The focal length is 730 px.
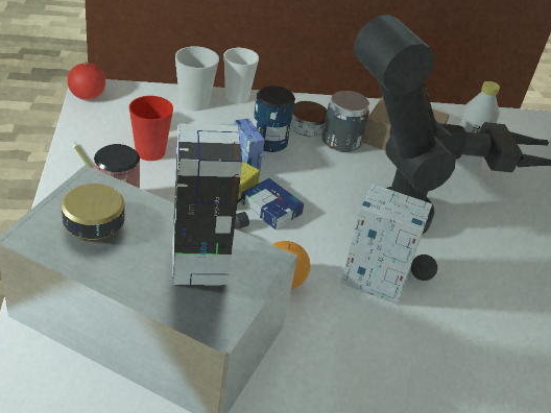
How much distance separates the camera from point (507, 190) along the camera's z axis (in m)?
1.43

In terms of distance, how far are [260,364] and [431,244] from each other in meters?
0.41

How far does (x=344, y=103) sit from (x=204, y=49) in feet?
1.04

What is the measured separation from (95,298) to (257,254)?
223mm

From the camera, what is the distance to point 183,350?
90.0 centimetres

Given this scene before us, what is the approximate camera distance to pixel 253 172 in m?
1.31

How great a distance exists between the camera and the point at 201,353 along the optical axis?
2.901 ft

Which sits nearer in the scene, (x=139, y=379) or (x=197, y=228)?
(x=197, y=228)

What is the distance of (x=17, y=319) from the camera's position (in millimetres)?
1043

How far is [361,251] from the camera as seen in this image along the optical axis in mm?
1131

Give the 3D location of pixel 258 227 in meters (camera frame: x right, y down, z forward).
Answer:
(-0.030, 0.037, 1.263)

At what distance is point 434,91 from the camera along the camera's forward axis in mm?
1961

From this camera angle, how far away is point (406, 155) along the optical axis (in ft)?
3.94

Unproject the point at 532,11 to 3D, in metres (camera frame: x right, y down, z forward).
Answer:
(0.628, -0.476, 1.826)

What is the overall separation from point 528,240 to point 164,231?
26.81 inches
